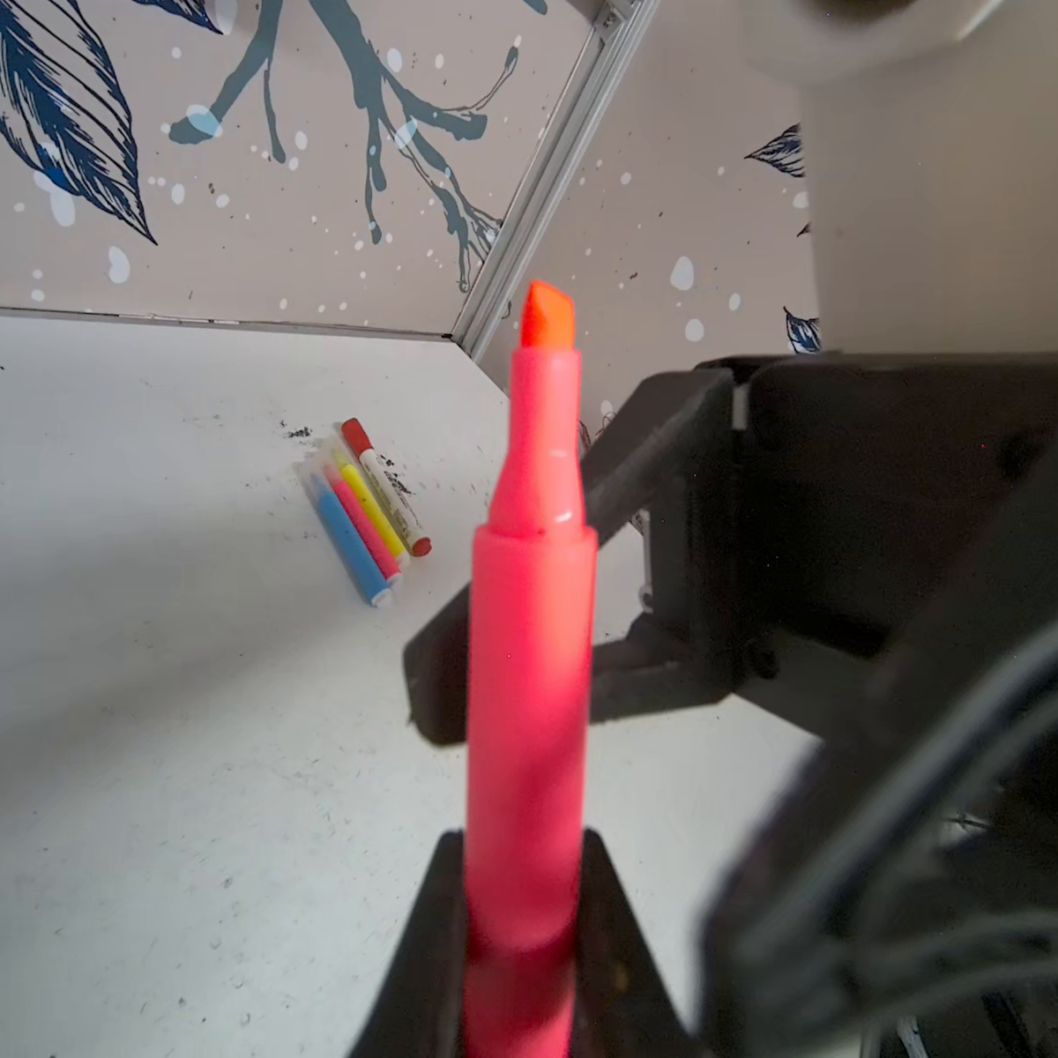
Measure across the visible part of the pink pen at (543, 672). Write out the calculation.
Actual size ≈ 1.5 cm
Edge pixels: (467, 668), (591, 675)
Size in pixels = sqrt((591 - 467)^2 + (675 - 668)^2) = 124 px
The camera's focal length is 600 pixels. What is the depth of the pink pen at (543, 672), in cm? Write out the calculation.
Distance from the camera = focal length * actual size / size in pixels = 600 * 1.5 / 124 = 7.3 cm
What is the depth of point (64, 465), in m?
0.365
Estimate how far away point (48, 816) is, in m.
0.245
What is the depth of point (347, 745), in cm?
33.3
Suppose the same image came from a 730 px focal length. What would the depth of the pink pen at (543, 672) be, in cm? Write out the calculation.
Distance from the camera = focal length * actual size / size in pixels = 730 * 1.5 / 124 = 8.8 cm
